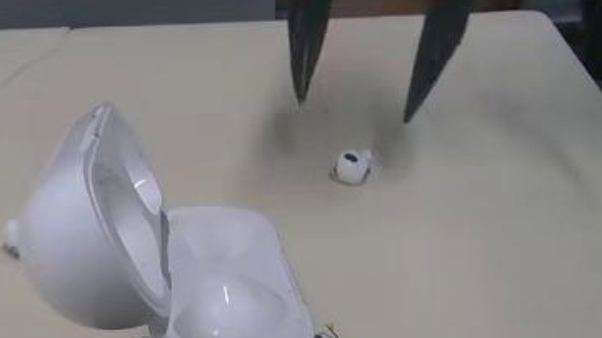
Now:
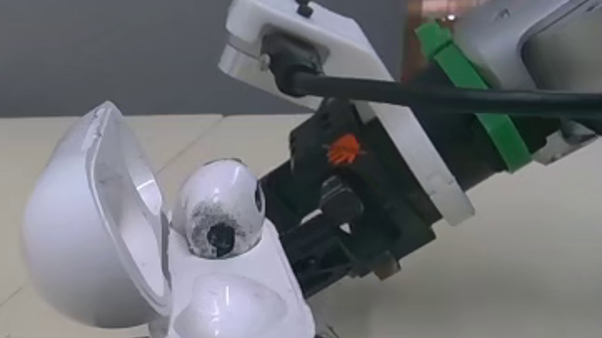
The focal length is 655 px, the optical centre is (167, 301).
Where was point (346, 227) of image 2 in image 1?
moved
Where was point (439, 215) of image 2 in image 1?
moved
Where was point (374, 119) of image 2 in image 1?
moved
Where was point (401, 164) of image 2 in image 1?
moved
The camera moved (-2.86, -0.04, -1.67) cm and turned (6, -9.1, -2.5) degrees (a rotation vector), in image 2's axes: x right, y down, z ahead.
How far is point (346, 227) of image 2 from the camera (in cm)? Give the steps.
In image 1: it moved, so can't triangulate
Depth ≈ 23.3 cm
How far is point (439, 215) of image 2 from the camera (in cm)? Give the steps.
In image 1: it moved, so can't triangulate
Depth ≈ 22.8 cm
